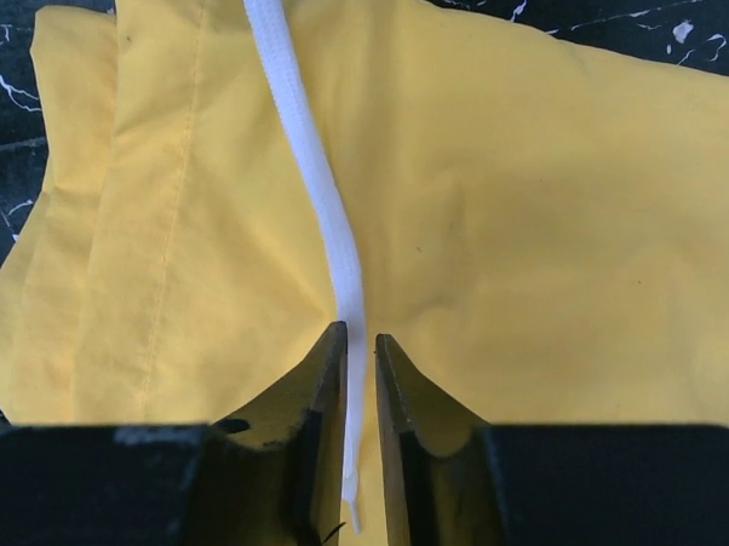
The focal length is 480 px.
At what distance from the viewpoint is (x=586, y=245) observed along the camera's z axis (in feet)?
0.51

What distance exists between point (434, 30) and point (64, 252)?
0.14 metres

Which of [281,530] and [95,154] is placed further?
[95,154]

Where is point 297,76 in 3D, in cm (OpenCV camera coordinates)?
(-1.9, -5.4, 13.1)

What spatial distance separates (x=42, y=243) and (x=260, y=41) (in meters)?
0.10

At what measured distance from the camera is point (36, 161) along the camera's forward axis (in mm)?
172

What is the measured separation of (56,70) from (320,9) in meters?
0.09

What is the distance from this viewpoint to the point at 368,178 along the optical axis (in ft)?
0.49

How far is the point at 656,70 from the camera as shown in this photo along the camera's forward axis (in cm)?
13.5

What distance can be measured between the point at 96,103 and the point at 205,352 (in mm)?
88

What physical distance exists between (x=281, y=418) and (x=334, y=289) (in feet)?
0.26

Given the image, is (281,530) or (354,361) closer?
(281,530)

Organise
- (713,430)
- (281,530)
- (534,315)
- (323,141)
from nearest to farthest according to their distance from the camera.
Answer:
(713,430)
(281,530)
(323,141)
(534,315)

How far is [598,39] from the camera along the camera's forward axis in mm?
165

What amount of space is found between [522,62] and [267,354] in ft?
0.41

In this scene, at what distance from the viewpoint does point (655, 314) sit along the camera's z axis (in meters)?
0.17

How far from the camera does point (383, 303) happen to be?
6.32 inches

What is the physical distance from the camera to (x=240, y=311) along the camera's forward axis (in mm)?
157

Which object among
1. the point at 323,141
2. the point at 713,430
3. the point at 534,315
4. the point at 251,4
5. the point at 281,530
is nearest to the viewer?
the point at 713,430

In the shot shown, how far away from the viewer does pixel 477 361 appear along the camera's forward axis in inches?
6.77

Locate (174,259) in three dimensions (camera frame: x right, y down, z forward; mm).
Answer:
(-60, -4, 148)

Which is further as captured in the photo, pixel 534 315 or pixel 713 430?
pixel 534 315

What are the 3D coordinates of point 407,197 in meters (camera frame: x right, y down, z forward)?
(0.014, -0.024, 0.153)
